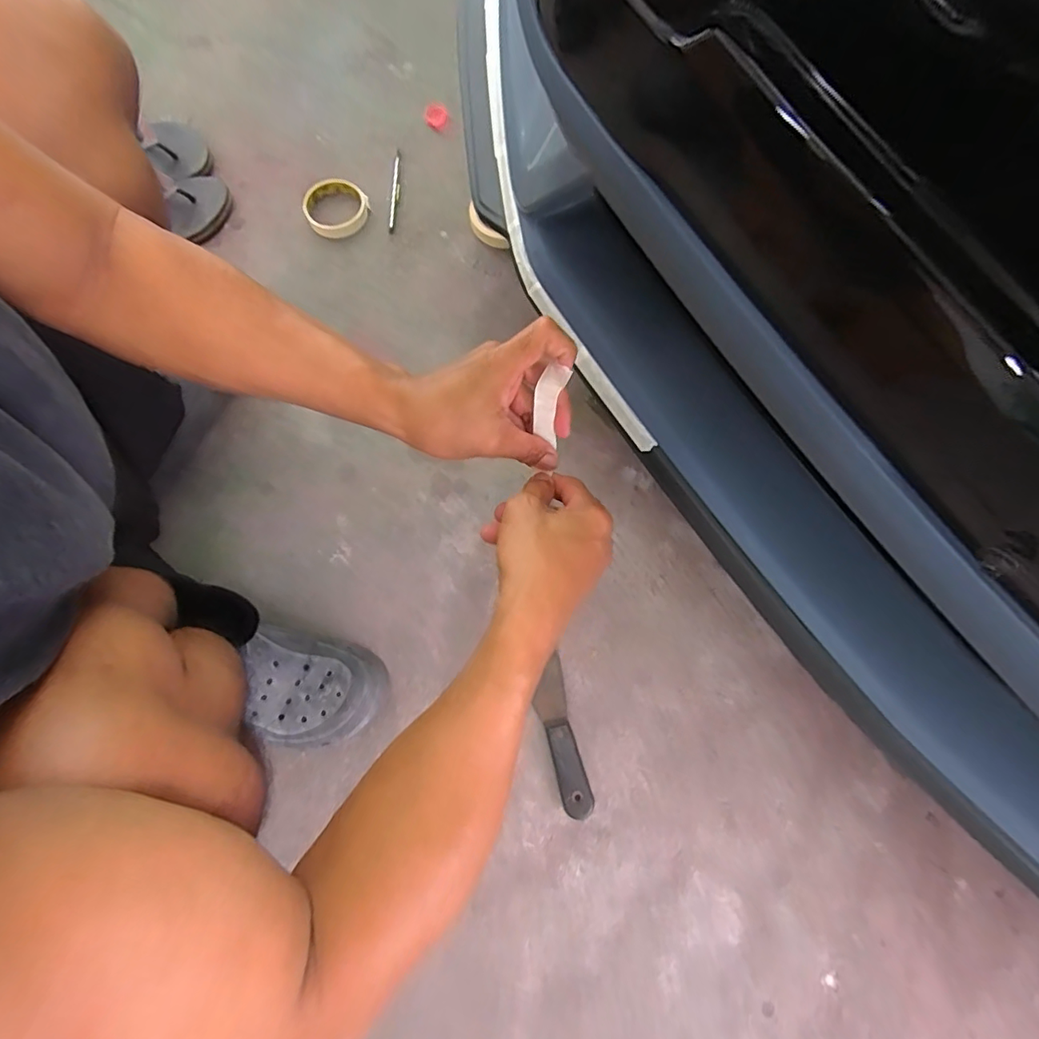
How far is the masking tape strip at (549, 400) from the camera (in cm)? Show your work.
Edges: (557, 363), (541, 438)
Actual span across the view ≈ 5.7 cm
Span in pixels = √((557 - 541)² + (438 - 363)²) = 77 px
Focal length ≈ 520 px
Distance = focal length × actual span / span in pixels = 520 × 5.7 / 77 = 38.5 cm
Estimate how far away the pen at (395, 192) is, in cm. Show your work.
Edges: (399, 150), (391, 234)
Actual span across the view ≈ 12.2 cm
Span in pixels = √((399 - 391)² + (234 - 150)²) = 84 px
Distance = focal length × actual span / span in pixels = 520 × 12.2 / 84 = 75.5 cm
